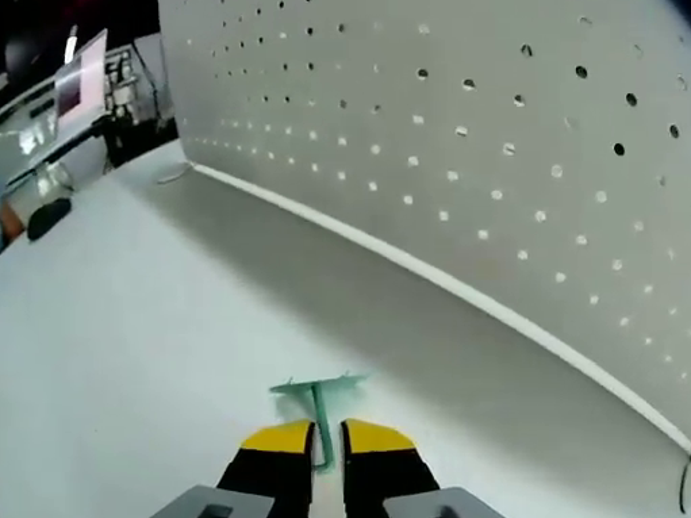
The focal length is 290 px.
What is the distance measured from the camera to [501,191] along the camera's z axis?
0.131m

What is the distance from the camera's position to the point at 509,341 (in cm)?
15.1

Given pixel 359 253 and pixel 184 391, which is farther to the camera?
pixel 359 253

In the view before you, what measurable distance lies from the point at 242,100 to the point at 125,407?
0.815 ft

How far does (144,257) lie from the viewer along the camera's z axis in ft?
0.670

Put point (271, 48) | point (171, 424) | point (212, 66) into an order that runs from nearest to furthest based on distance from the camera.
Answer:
point (171, 424)
point (271, 48)
point (212, 66)

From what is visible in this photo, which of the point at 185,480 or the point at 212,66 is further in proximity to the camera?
the point at 212,66

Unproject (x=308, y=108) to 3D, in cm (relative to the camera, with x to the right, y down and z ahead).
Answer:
(-2.4, -10.6, 18.0)

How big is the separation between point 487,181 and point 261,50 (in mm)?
184

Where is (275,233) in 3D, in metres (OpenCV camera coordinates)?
(-0.056, -0.021, 0.226)

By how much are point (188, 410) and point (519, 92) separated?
22.1cm

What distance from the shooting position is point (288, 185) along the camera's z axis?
241 millimetres

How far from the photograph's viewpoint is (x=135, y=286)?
7.00 inches

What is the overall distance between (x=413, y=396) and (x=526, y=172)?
124mm

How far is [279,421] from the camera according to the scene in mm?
115

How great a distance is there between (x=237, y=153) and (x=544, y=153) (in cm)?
26.2

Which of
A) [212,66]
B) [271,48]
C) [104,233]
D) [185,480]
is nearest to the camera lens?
[185,480]

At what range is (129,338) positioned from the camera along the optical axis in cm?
14.2

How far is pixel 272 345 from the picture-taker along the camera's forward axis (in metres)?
0.148

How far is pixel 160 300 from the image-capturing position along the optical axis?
168 millimetres

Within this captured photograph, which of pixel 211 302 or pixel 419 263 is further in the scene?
pixel 419 263

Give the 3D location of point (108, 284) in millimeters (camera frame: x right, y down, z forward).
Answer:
(-196, 16, 178)

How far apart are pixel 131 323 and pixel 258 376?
0.104 m
